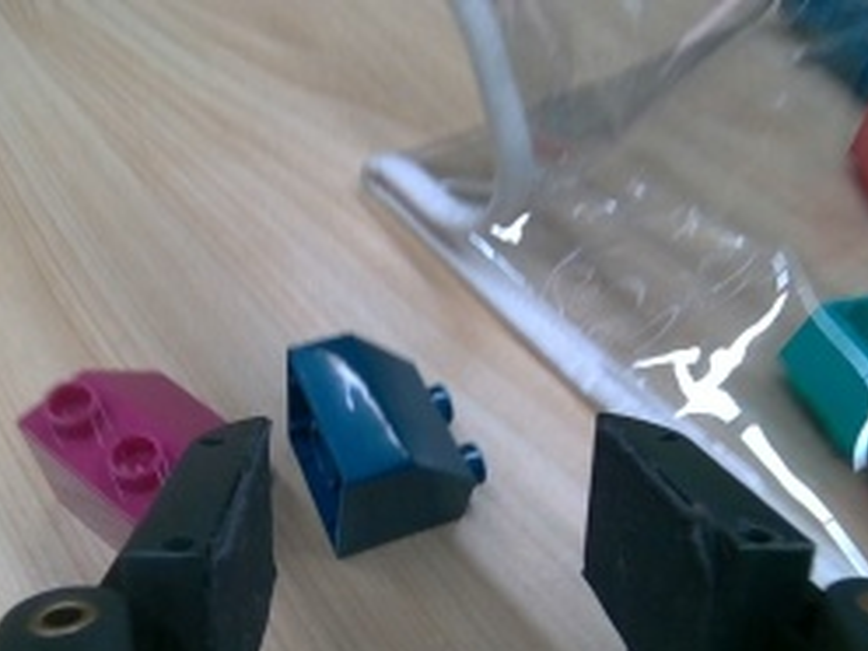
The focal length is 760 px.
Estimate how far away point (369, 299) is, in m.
0.194
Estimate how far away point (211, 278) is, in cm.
19.4
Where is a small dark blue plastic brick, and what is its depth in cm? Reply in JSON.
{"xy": [372, 435], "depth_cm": 13.5}
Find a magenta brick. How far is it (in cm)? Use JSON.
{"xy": [117, 449], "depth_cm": 12.9}
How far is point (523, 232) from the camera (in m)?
0.209
